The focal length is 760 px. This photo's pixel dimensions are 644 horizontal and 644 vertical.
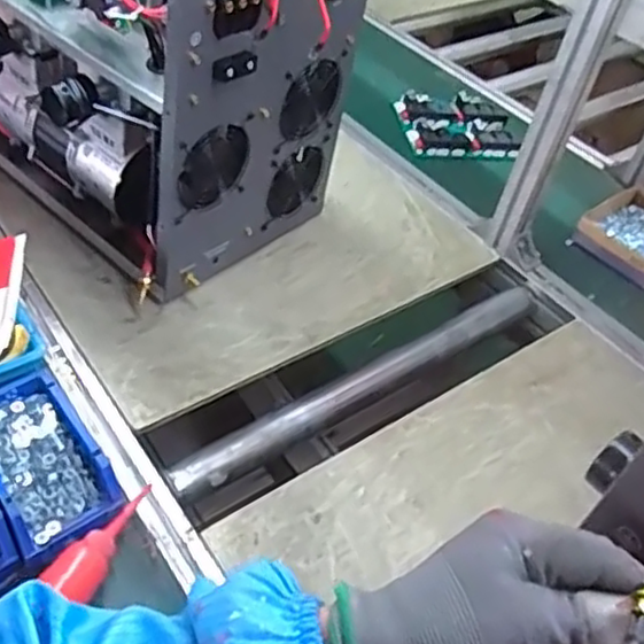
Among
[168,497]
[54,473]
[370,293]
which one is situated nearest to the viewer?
[54,473]

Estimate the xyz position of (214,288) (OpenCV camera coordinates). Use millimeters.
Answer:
(-147, -46, 1026)

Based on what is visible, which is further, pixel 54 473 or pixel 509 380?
pixel 509 380

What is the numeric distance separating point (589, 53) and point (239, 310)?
1.792 feet

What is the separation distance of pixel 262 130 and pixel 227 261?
203 mm

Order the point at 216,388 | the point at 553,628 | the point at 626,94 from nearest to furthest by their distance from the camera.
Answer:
the point at 553,628
the point at 216,388
the point at 626,94

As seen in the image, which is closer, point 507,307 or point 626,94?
point 507,307

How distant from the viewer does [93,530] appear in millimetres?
707

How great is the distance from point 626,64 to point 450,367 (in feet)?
4.298

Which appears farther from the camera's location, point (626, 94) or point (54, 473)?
point (626, 94)

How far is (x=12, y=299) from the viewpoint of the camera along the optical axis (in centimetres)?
82.3

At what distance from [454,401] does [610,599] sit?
0.586 m

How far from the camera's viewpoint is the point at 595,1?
91.2cm

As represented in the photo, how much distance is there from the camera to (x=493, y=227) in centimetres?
117.8

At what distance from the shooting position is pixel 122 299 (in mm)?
990

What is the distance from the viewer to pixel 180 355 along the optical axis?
0.934 metres

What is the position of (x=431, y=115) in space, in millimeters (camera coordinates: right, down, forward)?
(204, -389, 1433)

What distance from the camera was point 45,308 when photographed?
3.191 feet

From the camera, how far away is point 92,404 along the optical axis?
879 millimetres

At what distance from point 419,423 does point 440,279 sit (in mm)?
266

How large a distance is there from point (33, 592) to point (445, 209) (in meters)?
0.971

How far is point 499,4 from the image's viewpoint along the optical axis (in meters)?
2.042

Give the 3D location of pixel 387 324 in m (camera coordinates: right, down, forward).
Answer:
(0.096, 0.002, 1.165)
